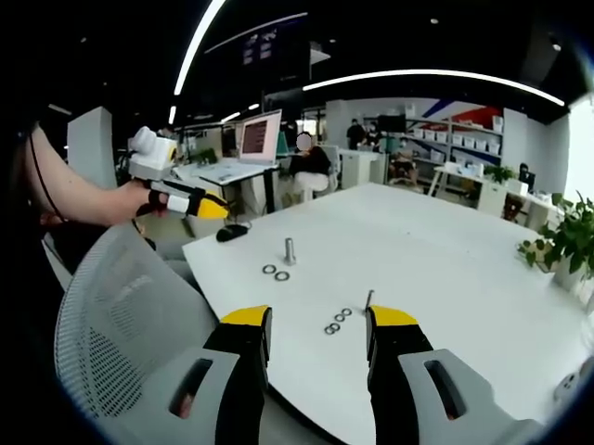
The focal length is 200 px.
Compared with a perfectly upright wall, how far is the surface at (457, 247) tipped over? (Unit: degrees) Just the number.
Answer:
90
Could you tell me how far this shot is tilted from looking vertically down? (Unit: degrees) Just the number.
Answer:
65
